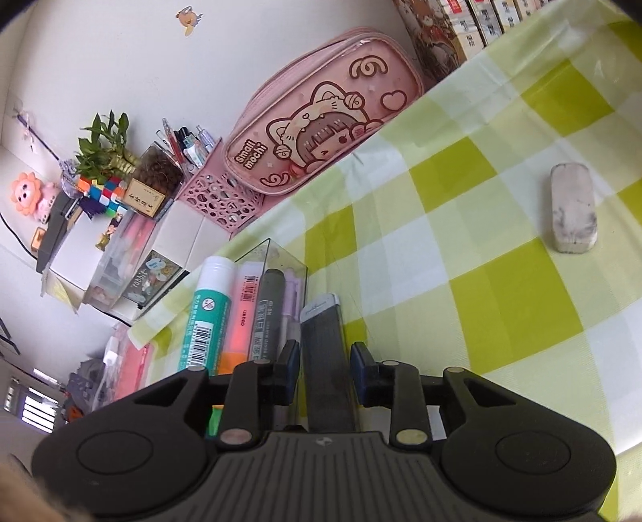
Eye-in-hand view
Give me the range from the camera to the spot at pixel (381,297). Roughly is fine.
It's roughly 18cm from the lens.
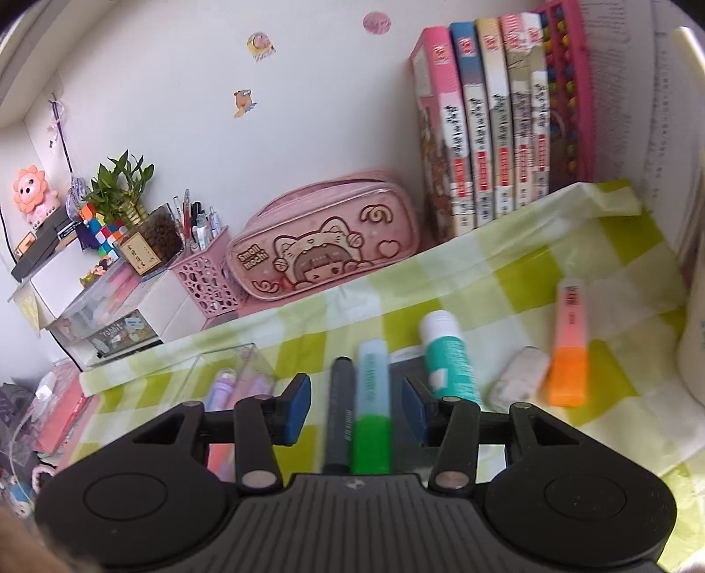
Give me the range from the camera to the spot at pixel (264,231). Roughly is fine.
It's roughly 35cm from the lens.
